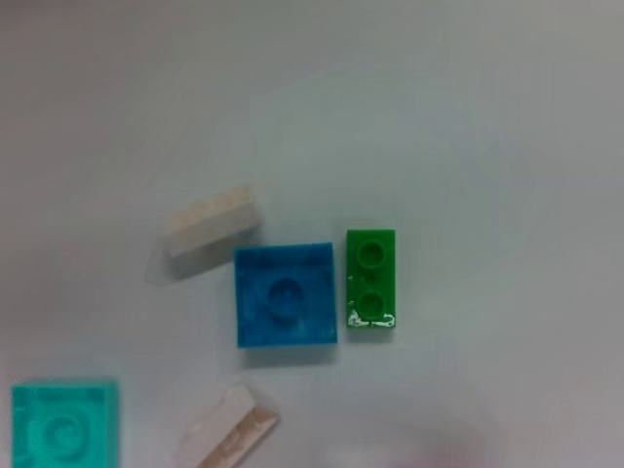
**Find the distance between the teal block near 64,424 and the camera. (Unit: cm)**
19.1 centimetres

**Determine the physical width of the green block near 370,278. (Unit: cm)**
1.5 centimetres

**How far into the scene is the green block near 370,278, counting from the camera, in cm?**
18.7 centimetres

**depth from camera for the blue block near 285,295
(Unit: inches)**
7.5 inches

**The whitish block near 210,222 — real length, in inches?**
1.2 inches

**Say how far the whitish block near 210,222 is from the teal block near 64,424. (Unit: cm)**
8.0 centimetres

